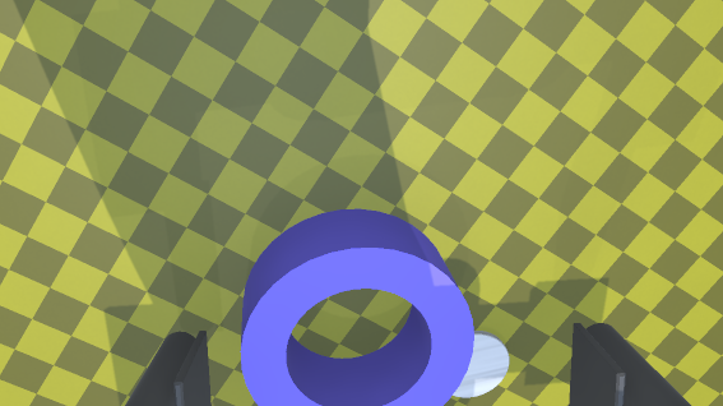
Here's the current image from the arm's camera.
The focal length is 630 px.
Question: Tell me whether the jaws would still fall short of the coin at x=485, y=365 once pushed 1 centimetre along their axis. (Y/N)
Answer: Y

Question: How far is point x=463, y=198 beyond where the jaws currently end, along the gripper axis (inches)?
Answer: Still 0.7 inches.

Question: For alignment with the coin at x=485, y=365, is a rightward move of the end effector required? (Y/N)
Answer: Y

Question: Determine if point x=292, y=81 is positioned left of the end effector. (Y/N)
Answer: Y

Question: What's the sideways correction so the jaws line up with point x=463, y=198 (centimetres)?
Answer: Estimate: 1.8 centimetres right.

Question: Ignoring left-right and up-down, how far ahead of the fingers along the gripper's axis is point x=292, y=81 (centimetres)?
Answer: I'd say 0.8 centimetres.

